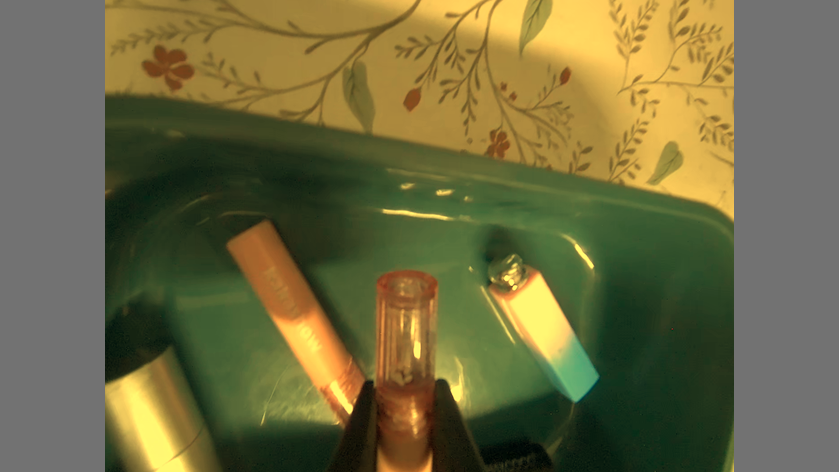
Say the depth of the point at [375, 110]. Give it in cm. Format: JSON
{"value_cm": 12.8}

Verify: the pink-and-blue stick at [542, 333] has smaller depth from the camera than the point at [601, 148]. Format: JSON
{"value": true}

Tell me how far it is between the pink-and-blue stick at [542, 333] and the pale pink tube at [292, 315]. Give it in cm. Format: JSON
{"value_cm": 10.8}

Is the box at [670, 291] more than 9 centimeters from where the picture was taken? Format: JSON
{"value": true}

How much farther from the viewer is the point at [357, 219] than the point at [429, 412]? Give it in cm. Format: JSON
{"value_cm": 4.4}

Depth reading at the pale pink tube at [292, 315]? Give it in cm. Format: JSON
{"value_cm": 11.0}

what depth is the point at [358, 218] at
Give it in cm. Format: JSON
{"value_cm": 12.6}

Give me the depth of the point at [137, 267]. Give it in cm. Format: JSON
{"value_cm": 10.1}

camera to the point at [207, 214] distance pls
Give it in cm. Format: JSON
{"value_cm": 10.7}

